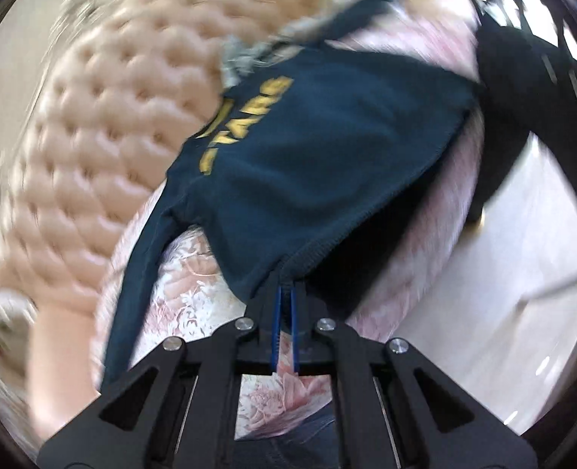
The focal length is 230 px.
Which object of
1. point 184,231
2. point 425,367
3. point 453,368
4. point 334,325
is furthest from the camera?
point 453,368

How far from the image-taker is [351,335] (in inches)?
2.87

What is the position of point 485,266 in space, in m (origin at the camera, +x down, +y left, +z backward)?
(0.092, -0.524, -0.454)

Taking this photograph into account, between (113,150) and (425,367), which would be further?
(113,150)

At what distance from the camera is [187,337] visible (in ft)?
0.662

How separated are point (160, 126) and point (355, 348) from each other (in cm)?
75.3

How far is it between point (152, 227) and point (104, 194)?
1.596 ft

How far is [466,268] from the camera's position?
1.571 ft

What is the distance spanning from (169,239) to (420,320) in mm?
573

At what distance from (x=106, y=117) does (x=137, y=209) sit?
0.329 m

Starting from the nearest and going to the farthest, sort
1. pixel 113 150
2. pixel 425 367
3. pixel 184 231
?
1. pixel 425 367
2. pixel 184 231
3. pixel 113 150

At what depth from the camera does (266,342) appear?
74mm

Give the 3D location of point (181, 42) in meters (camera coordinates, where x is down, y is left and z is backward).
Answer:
(-0.578, 0.325, -0.473)

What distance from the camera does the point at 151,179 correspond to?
25.70 inches

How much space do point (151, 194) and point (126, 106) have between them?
0.305m

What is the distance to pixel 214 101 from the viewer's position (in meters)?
0.622

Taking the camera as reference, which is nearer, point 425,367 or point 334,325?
point 425,367

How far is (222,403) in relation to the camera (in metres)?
0.046

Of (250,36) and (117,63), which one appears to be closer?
(117,63)

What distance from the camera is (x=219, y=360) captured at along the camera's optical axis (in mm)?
62

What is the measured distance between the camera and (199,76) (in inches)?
21.92

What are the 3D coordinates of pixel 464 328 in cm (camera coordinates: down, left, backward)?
(24.3, -44.2, -43.1)

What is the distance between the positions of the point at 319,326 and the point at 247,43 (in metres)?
0.846
